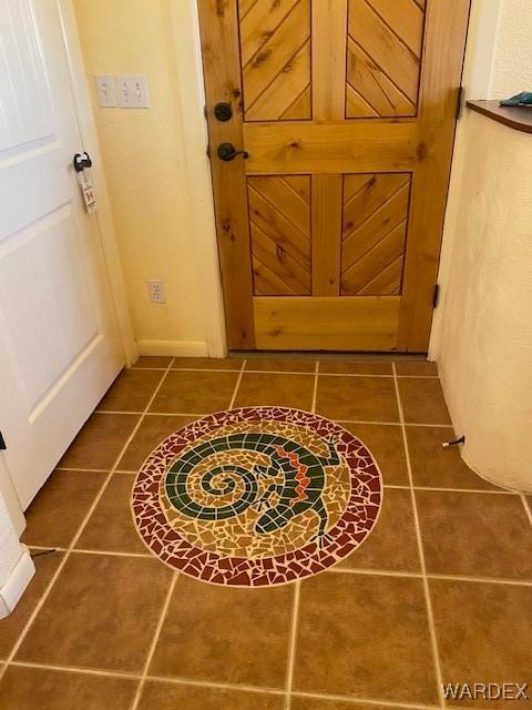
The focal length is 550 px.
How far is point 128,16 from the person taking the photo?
6.53 feet

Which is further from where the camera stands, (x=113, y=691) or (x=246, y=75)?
(x=246, y=75)

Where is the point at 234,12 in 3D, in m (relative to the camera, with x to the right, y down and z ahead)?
(-0.11, -1.21, 1.95)

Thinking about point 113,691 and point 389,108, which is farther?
point 389,108

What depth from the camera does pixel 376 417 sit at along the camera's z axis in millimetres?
2139

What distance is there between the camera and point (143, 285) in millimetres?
2506

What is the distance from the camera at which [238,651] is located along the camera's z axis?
1.34m

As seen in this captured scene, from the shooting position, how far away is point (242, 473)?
189 centimetres

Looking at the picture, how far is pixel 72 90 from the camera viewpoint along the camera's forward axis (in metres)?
1.99

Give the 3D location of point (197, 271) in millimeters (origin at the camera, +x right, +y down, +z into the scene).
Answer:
(-301, -369, 2420)

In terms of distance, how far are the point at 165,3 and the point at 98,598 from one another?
1970 millimetres

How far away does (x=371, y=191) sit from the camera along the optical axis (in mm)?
2189

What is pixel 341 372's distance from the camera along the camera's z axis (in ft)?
8.03

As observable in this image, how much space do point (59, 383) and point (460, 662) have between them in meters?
1.52

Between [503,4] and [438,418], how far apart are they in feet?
4.71

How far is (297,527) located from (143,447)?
695mm

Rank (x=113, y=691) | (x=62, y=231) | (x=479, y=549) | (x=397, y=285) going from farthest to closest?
(x=397, y=285)
(x=62, y=231)
(x=479, y=549)
(x=113, y=691)

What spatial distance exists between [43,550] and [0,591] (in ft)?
0.68

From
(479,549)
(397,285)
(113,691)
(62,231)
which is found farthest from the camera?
(397,285)

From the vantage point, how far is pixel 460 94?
6.51 ft

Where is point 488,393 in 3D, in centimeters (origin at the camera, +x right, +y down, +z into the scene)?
(71, 12, 174)

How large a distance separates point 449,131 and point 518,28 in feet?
1.22

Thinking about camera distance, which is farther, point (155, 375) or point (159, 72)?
point (155, 375)
